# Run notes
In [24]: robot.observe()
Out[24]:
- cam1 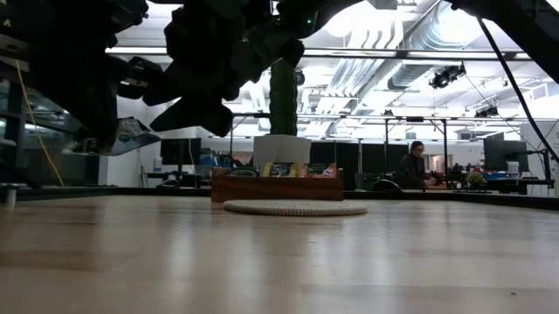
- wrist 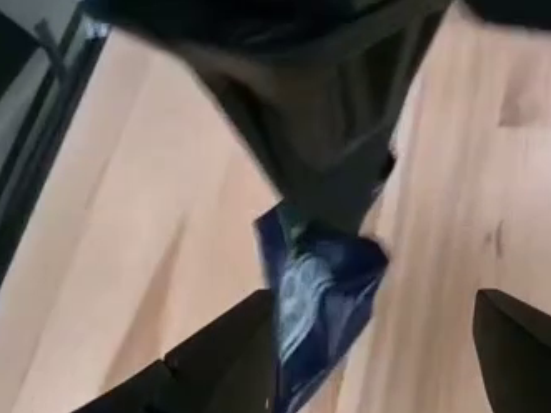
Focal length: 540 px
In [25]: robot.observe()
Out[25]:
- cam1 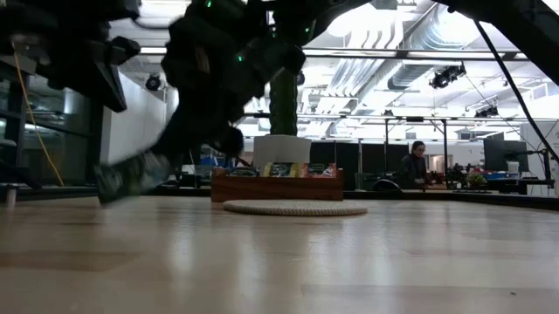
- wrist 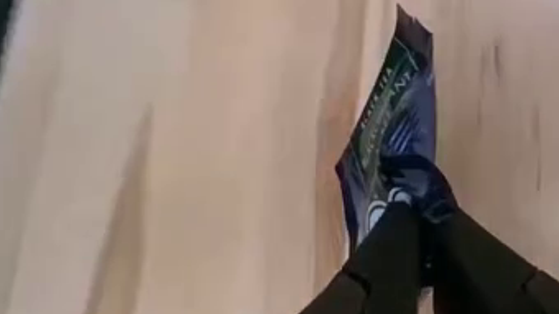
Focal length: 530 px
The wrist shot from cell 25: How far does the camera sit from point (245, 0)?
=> 23.6 cm
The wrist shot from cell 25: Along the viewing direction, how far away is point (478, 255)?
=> 7.6 cm
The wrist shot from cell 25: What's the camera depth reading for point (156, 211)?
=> 23.7 cm
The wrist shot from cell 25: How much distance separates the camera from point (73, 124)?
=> 28.1 cm
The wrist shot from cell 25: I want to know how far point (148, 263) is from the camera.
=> 23.3 cm
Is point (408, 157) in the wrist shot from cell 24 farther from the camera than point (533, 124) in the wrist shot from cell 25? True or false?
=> true
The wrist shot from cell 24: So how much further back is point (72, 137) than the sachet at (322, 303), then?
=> 22.4 cm
